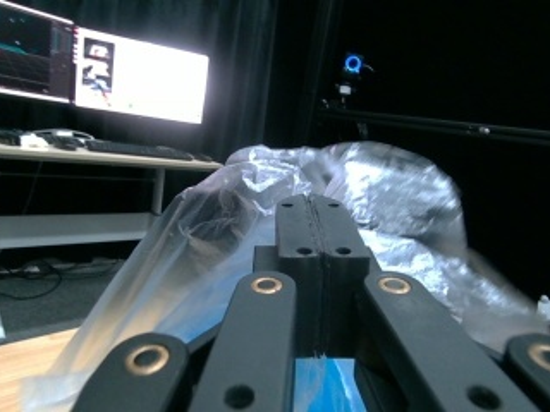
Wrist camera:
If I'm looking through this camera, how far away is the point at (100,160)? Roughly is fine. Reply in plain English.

Maybe 1.4 m.

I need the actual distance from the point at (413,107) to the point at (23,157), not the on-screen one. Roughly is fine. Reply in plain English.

Straight line: 1.4 m.

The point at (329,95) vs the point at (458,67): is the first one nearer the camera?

no

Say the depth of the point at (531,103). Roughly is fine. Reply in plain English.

I'd estimate 1.1 m.

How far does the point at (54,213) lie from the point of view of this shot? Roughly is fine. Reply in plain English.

Somewhere near 1.8 m.

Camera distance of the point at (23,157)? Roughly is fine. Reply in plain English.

The depth is 1.2 m.

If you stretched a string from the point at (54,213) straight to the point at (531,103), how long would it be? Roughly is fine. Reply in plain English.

The distance is about 2.0 m.

